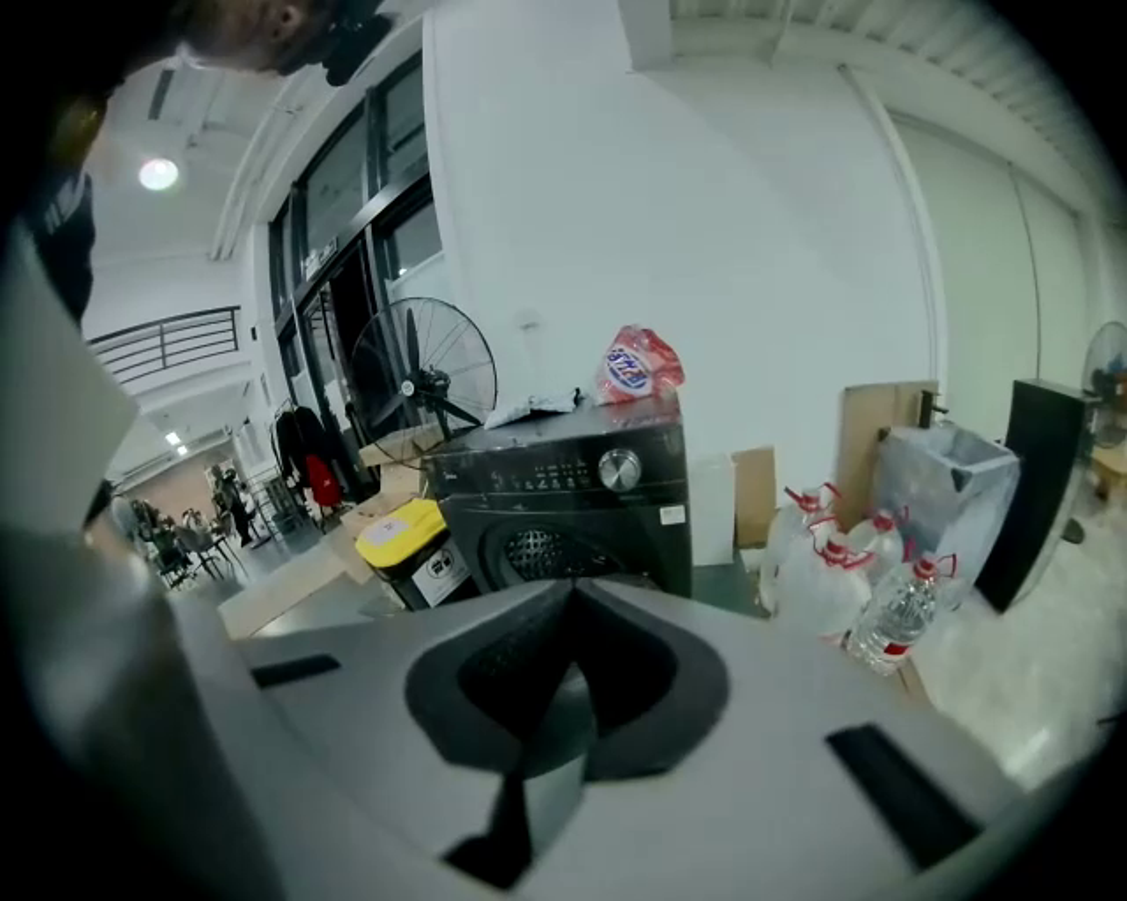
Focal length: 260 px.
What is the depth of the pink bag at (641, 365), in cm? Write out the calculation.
True size ≈ 20.0 cm
Opposite edges: (601, 365), (680, 365)
Size in the image = 680 − 601 = 79 px
Distance from the camera = focal length × true size / size in the image = 260 × 20.0 / 79 = 65.8 cm
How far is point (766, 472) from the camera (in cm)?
102.7
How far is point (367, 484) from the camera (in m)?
2.572
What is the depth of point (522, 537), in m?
0.595
